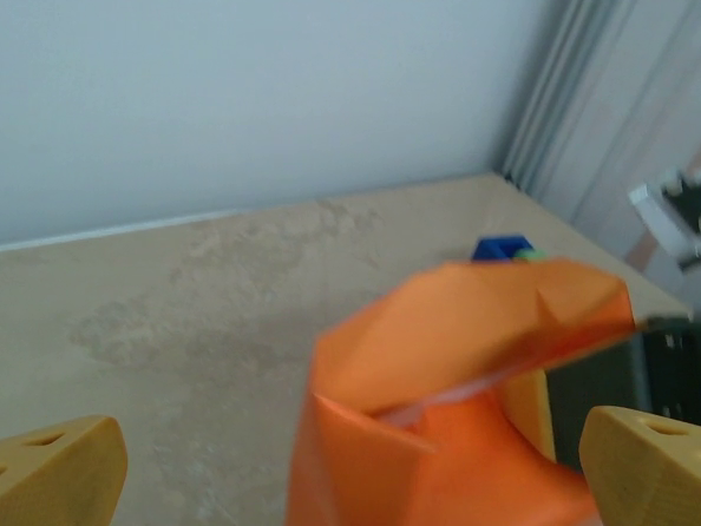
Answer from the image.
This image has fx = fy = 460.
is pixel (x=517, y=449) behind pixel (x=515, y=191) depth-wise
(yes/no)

no

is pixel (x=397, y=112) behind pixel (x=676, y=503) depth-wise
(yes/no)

yes

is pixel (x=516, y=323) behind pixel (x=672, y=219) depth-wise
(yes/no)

yes

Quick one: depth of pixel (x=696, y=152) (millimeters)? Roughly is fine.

roughly 607 millimetres

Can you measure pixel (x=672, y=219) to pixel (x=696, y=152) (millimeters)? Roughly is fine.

roughly 547 millimetres

